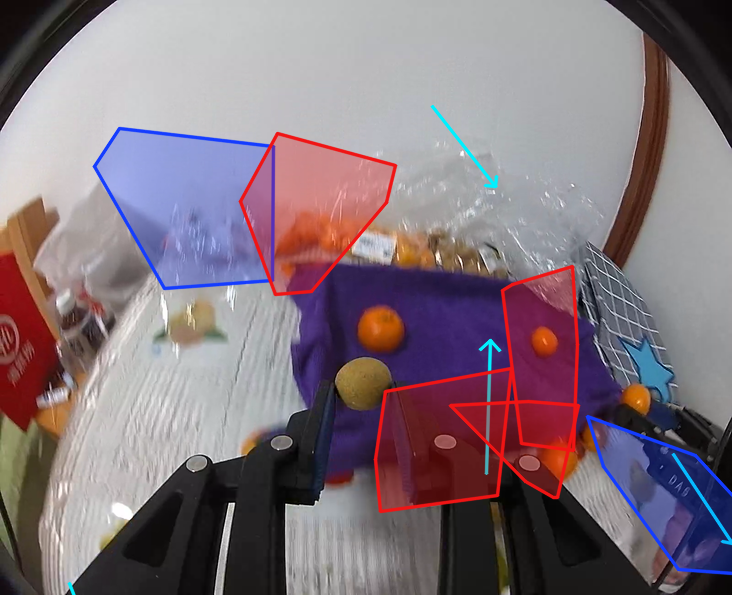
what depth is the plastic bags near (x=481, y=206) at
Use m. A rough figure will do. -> Roughly 0.37 m.
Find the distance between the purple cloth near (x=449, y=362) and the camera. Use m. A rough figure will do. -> Roughly 0.27 m.
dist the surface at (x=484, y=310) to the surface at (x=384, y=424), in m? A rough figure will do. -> Roughly 0.22 m.
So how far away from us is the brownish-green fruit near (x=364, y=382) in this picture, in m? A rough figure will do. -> Roughly 0.11 m.
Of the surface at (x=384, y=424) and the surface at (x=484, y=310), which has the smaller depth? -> The surface at (x=384, y=424).
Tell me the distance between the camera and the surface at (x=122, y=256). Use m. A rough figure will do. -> Roughly 0.34 m.
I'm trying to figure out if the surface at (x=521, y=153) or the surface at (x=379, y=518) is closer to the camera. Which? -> The surface at (x=379, y=518).
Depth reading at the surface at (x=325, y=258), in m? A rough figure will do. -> Roughly 0.39 m.
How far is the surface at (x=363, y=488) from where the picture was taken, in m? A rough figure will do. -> Roughly 0.17 m.
